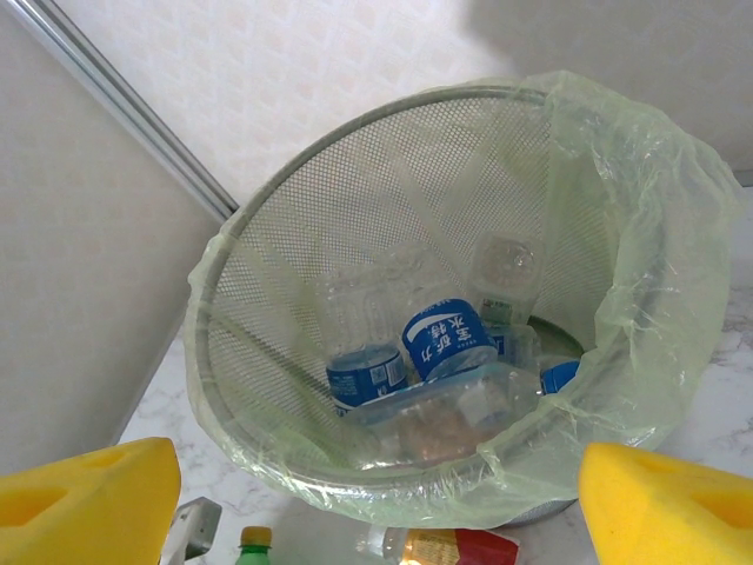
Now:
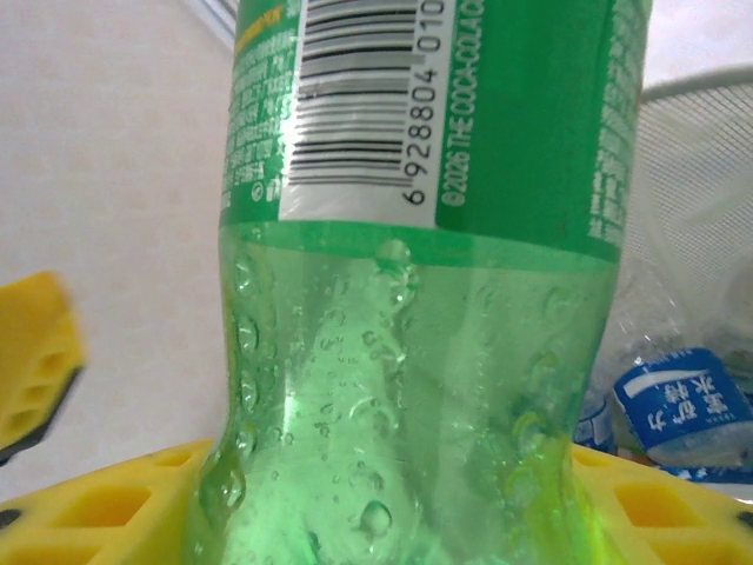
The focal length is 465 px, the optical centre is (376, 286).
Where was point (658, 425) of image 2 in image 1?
[427, 357]
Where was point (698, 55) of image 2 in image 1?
hidden
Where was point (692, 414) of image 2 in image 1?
[448, 343]
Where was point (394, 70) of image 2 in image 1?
out of view
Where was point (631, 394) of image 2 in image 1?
[411, 339]
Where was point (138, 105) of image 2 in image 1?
out of view
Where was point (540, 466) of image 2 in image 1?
moved
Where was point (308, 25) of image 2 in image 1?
out of view
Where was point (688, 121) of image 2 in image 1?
[426, 127]
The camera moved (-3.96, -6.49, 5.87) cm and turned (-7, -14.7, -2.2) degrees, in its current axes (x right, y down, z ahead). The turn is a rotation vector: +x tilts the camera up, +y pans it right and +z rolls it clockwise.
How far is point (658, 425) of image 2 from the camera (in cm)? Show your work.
Match in image 1: (427, 357)
Lens distortion: small
With the camera's turn undone = (427, 357) rotated by (7, 14.7, 2.2) degrees = (551, 306)
Shift in y = 306 - 425 = -119 px
Pixels from centre = 306 - 286 = 20 px
Depth = (focal length * move down - pixels from centre * move ahead) / shift = (465 * (-6.49) - 20 * 5.87) / (-119) = (-3017.85 - 117.4) / (-119) = -3135.25 / (-119) = 26.3 cm
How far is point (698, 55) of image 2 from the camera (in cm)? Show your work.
Match in image 1: hidden, so can't triangulate
Estimated depth: about 41.3 cm
